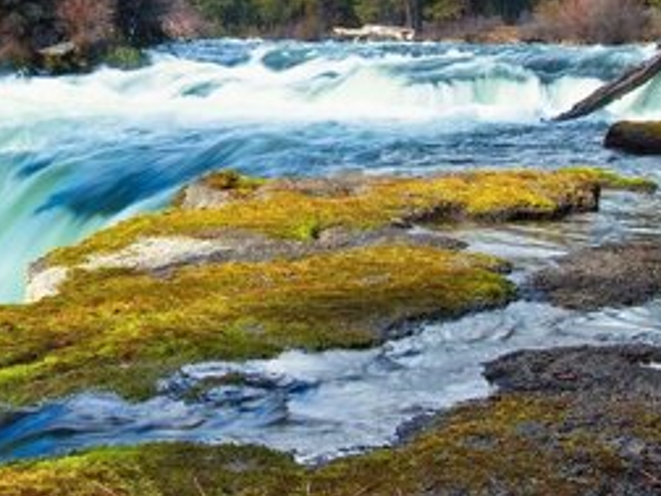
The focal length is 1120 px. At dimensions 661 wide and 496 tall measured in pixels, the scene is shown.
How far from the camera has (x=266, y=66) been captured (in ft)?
111

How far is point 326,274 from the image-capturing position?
23.7ft

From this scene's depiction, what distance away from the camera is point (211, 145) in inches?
712

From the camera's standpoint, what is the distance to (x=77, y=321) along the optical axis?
241 inches

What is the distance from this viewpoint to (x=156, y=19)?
43001 mm

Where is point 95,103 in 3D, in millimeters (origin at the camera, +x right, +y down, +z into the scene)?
(-5663, -3474, 26426)

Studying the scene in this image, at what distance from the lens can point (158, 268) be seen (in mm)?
7782

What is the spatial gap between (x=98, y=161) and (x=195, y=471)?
517 inches

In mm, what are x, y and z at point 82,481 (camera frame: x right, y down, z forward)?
(-839, 789, 3784)

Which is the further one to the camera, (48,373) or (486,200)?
(486,200)

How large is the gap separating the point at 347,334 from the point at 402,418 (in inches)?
47.7

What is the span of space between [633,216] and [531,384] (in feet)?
18.7

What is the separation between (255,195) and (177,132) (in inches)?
395

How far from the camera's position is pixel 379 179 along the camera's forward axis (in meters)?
11.8

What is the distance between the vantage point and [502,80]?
26.2m

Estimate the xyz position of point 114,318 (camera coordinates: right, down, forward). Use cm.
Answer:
(-119, 39, 611)

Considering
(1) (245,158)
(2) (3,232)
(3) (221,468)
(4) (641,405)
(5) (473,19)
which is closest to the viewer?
(3) (221,468)

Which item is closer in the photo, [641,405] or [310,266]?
[641,405]

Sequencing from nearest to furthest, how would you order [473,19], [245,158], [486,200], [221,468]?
1. [221,468]
2. [486,200]
3. [245,158]
4. [473,19]

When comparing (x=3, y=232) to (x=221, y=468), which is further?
(x=3, y=232)

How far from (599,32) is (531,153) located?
1670 inches

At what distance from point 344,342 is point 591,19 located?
54.0 meters

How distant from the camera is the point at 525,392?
5.10 meters
